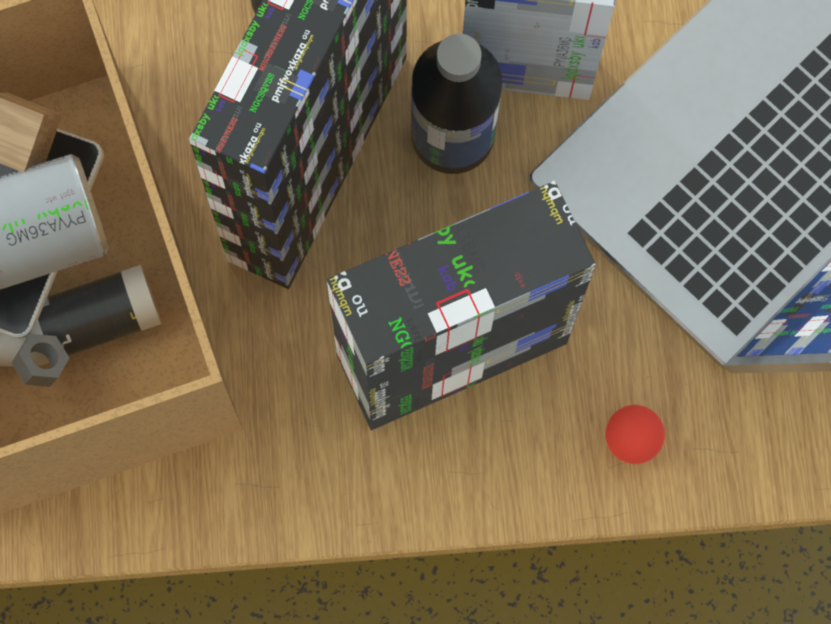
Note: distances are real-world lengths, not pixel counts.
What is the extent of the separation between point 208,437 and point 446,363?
203 millimetres

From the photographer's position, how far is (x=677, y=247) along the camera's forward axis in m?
1.47

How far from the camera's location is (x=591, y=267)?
4.091ft

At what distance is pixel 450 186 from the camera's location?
148.8 centimetres

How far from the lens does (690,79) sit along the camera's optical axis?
4.915 ft

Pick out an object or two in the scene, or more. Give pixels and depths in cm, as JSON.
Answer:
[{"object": "nut", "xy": [49, 351], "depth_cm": 140.1}, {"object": "box", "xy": [294, 123], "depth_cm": 121.6}]

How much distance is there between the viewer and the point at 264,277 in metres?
1.47

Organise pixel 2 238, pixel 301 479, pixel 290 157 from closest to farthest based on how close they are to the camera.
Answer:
pixel 290 157
pixel 2 238
pixel 301 479

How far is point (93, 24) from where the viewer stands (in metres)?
1.34

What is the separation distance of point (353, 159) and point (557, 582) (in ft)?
2.74

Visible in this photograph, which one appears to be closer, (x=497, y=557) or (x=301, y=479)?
(x=301, y=479)

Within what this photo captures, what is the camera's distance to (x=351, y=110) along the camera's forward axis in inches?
54.65

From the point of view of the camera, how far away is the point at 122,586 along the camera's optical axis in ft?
7.14

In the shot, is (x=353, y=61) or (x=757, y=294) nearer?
(x=353, y=61)

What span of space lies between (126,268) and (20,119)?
6.40 inches

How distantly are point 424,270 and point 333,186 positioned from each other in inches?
9.09

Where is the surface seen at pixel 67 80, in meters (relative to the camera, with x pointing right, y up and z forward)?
(-0.262, 0.175, 1.487)

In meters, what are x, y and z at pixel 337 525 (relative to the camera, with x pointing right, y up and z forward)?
(-0.056, -0.154, 1.425)
